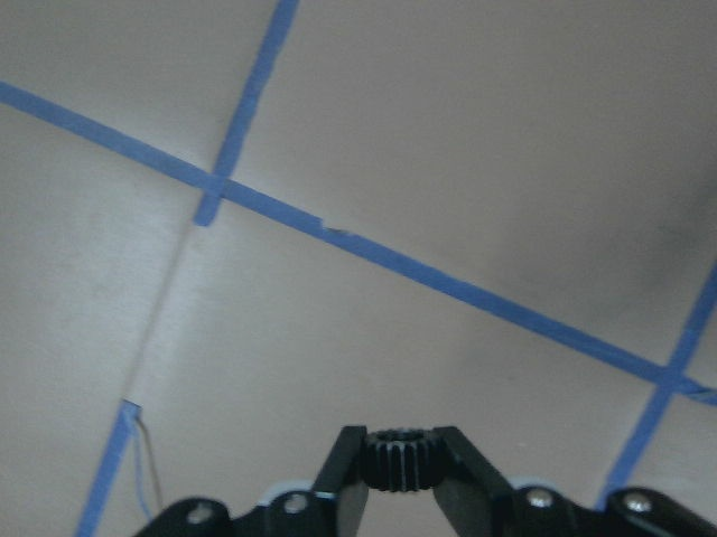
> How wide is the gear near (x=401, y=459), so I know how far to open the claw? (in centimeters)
Roughly 2.2 cm.
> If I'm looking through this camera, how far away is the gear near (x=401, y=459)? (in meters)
Roughly 0.135 m.
